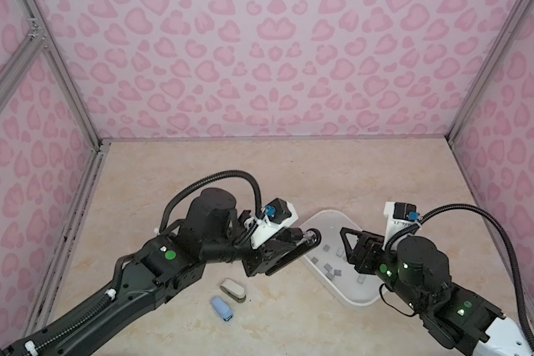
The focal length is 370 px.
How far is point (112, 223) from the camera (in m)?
1.05
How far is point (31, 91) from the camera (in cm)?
94.5
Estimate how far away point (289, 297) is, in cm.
90.5
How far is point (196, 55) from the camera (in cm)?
104.0
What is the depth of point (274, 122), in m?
1.23
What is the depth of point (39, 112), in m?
0.99
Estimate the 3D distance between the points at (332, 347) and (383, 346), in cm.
11.3
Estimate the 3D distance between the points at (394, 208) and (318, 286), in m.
0.33
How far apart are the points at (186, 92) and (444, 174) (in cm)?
82.6
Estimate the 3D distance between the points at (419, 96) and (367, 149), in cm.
22.0
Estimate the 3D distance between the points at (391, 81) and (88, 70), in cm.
88.2
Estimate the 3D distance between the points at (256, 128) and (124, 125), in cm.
43.4
